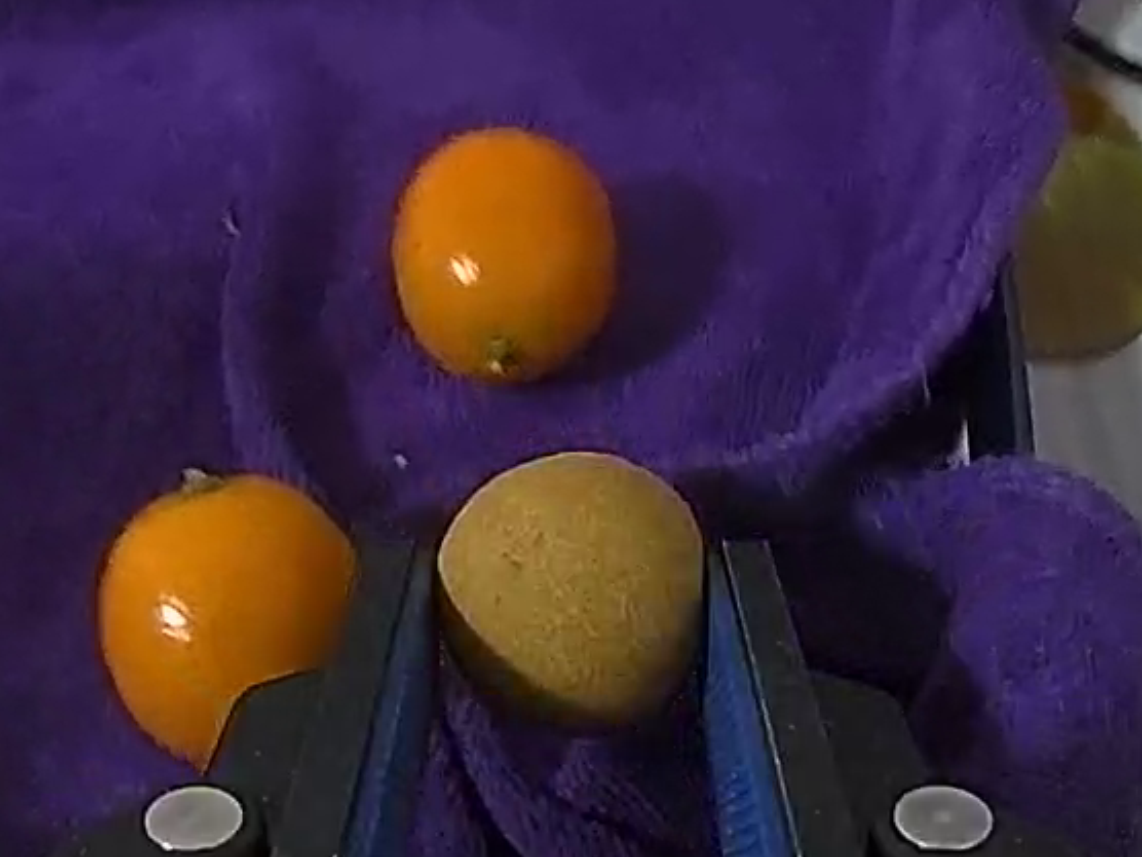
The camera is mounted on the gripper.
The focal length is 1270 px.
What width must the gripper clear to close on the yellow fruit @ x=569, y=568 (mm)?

24

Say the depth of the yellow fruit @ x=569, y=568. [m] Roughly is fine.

0.11

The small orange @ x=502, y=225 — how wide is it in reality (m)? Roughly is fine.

0.03

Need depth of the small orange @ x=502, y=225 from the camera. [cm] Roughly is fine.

17

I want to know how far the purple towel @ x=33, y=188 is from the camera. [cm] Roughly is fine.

23

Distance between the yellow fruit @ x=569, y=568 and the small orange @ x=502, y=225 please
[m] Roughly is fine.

0.07

